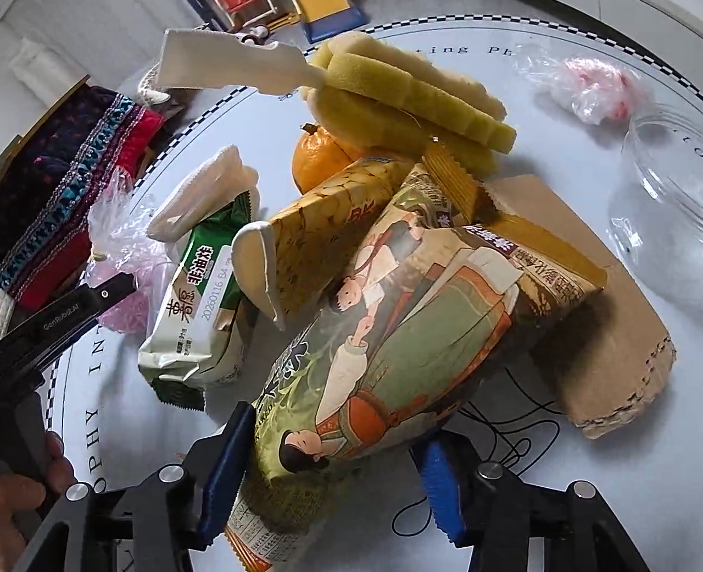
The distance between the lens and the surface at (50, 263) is 1.075 m.
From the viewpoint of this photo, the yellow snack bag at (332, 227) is 0.114 m away.
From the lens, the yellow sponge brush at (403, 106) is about 0.121 m away.
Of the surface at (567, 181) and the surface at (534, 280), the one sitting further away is the surface at (567, 181).
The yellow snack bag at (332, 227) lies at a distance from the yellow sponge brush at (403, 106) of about 0.059 m.
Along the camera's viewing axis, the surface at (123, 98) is 1.238 m out.
